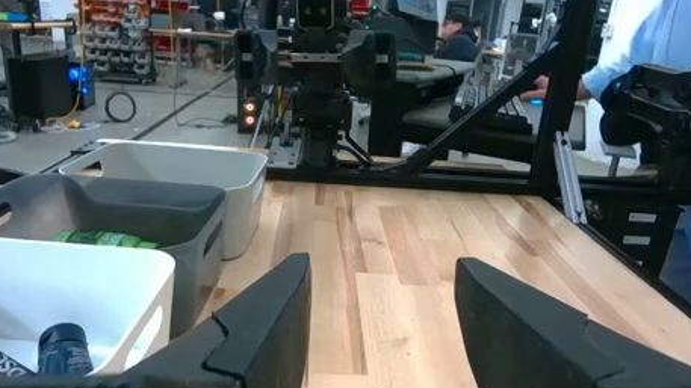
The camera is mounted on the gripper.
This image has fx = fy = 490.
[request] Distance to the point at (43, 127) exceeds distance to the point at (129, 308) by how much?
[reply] About 3106 millimetres further away.
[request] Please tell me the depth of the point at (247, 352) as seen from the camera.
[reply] Around 64 millimetres.
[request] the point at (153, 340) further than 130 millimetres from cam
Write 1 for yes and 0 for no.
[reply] 1
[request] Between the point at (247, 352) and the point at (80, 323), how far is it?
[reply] Estimated: 346 millimetres.
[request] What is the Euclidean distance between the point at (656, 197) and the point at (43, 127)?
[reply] Roughly 3825 millimetres in a straight line.
